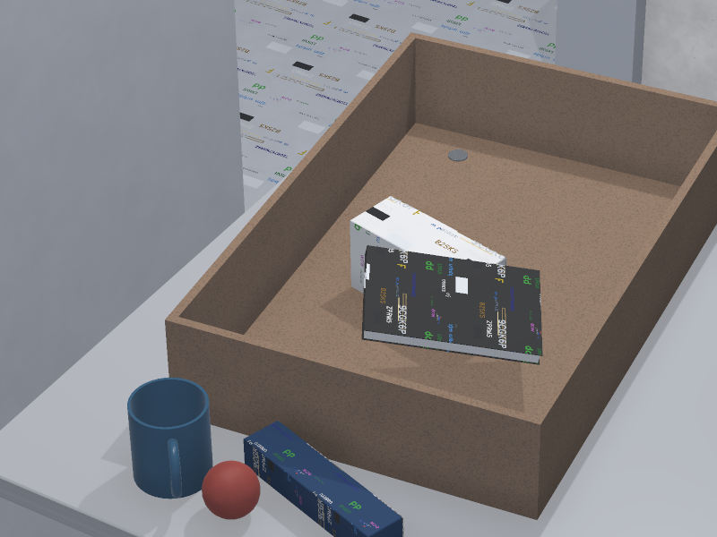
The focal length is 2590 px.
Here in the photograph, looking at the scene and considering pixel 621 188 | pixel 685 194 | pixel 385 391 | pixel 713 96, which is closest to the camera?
pixel 385 391

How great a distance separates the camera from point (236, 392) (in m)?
2.578

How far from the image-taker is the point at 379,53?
14.681ft

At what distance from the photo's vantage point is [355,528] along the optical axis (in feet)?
8.007

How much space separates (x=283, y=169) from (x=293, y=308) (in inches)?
56.50

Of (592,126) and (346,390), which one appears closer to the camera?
(346,390)

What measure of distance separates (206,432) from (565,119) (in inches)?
26.70

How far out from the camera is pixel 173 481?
2.470 metres

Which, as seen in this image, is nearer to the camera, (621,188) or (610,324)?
(610,324)

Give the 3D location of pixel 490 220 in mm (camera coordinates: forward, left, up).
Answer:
(2896, -148, 54)

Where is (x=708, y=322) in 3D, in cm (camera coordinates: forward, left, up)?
(274.4, -37.1, -5.8)

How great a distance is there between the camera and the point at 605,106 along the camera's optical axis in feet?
9.607

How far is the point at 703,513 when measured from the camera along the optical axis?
2.501 meters

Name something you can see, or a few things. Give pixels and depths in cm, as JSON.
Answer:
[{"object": "book", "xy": [452, 305], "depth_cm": 260.6}, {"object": "ball", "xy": [230, 490], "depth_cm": 246.8}]

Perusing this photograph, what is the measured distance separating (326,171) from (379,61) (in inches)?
64.44

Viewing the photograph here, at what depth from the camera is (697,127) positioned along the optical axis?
9.481 feet

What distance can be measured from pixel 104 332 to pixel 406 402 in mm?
799

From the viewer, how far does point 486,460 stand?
8.142ft
